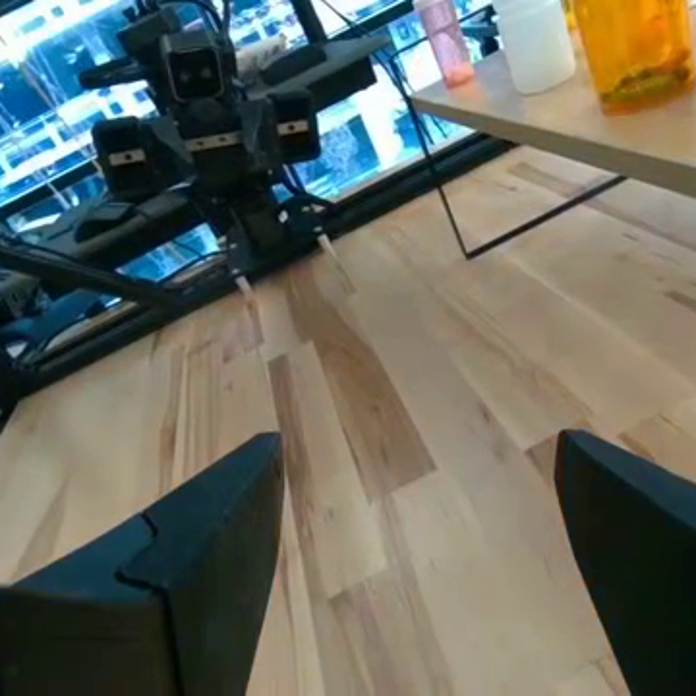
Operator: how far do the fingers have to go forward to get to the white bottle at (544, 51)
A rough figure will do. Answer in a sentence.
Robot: Depth-wise, along the approach, the white bottle at (544, 51) lies in front of the fingers by 0.26 m.
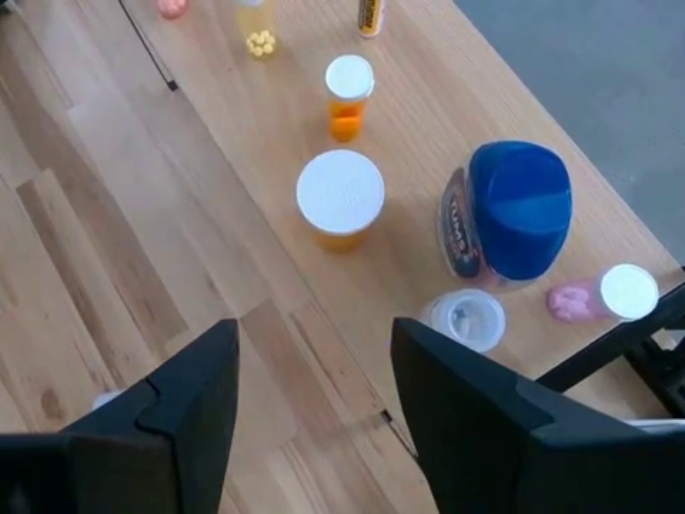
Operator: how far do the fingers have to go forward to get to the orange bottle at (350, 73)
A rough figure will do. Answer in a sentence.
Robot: Depth-wise, along the approach, the orange bottle at (350, 73) lies in front of the fingers by 0.18 m.
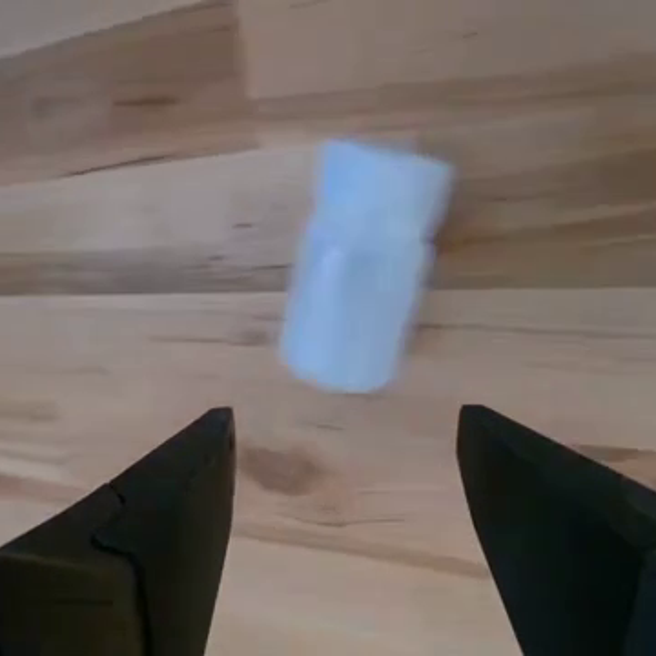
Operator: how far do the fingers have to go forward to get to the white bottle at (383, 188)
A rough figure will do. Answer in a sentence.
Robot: Depth-wise, along the approach, the white bottle at (383, 188) lies in front of the fingers by 0.05 m.
